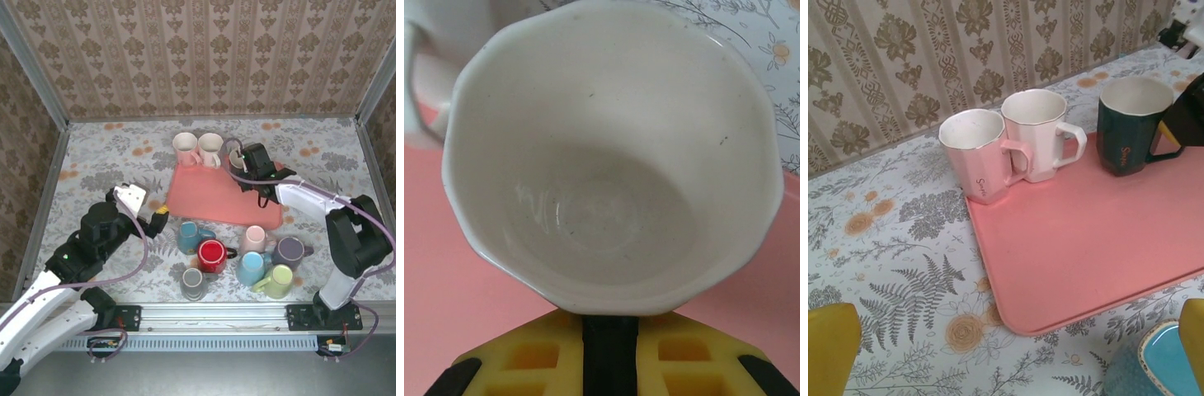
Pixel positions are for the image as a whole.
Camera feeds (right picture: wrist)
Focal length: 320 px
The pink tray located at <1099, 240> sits 316 millimeters from the gripper's fingertips.
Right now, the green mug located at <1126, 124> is 331 millimeters from the gripper tips.
